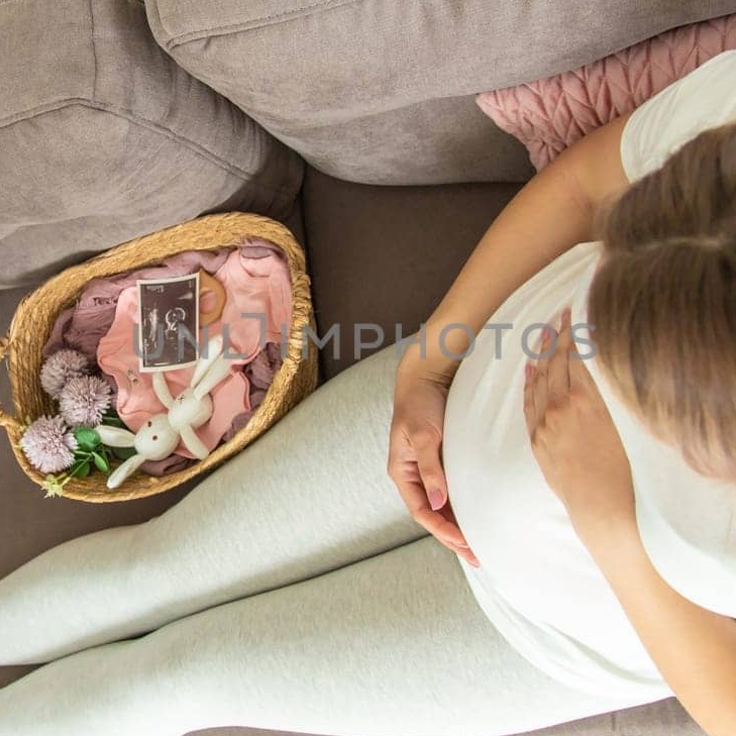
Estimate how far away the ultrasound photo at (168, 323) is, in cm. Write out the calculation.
Edge pixels: (168, 278), (168, 369)
Physical size ≈ 13.1 cm
Size in the image = 369 - 278 = 91 px
Focal length ≈ 980 px
Distance = focal length * physical size / size in the image = 980 * 13.1 / 91 = 141.1 cm
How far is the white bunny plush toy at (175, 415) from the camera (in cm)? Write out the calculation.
Edge pixels: (98, 439), (232, 364)
Physical size ≈ 21.2 cm
Size in the image = sqrt((232 - 98)^2 + (439 - 364)^2) = 154 px
Distance = focal length * physical size / size in the image = 980 * 21.2 / 154 = 134.9 cm
